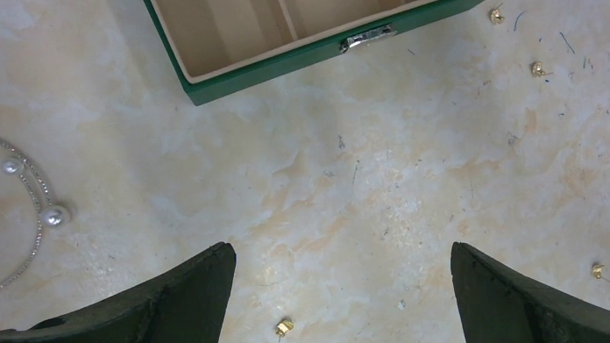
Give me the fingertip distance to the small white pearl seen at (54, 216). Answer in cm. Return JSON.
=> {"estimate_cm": 20.6}
